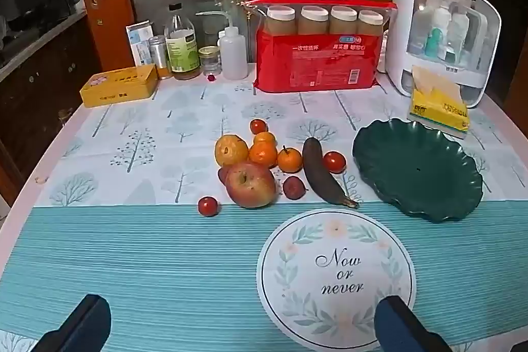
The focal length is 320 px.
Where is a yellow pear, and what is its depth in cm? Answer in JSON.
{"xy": [231, 150], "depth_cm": 47.0}
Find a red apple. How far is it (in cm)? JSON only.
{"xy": [251, 185], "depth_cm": 40.9}
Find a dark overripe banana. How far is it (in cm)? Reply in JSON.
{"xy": [321, 172], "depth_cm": 45.2}
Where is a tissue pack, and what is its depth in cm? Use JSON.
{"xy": [438, 108], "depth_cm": 52.3}
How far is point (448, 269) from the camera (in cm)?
35.4
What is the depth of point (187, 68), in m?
0.71
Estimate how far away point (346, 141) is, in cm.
53.7
